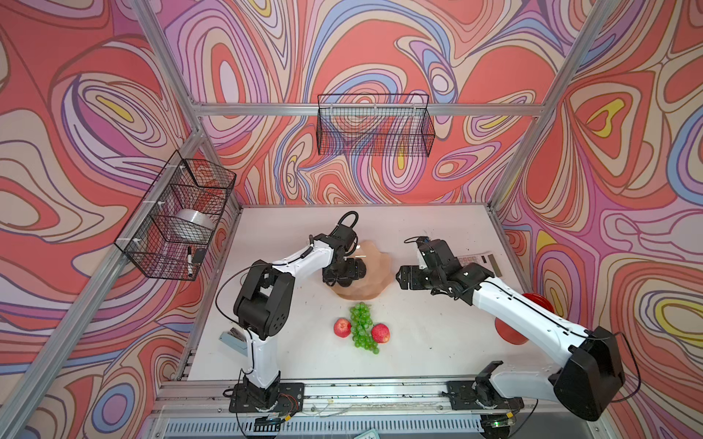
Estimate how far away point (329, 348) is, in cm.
84.7
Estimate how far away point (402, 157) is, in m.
1.108
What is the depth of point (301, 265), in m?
0.576
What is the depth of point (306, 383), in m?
0.785
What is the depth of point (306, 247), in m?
0.642
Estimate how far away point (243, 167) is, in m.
1.111
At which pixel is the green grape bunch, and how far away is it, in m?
(361, 319), 0.845 m
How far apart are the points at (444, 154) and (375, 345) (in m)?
0.774
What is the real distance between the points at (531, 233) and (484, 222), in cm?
20.0
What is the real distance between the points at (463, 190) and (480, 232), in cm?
21.7
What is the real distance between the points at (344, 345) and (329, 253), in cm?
35.2
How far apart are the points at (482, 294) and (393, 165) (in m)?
0.726
